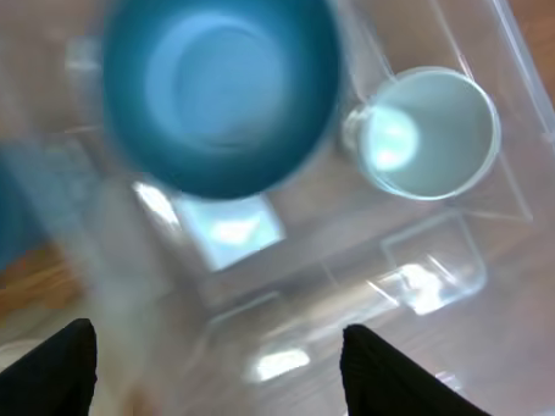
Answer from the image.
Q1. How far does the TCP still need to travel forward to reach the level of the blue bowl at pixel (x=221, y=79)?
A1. 24.9 centimeters.

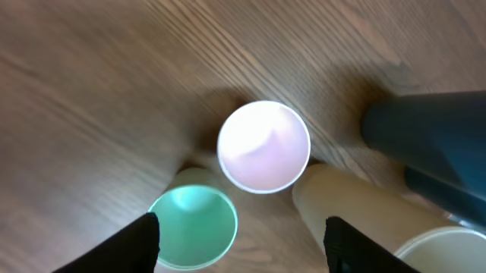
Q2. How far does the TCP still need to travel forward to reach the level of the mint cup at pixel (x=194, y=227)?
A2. 12.2 centimeters.

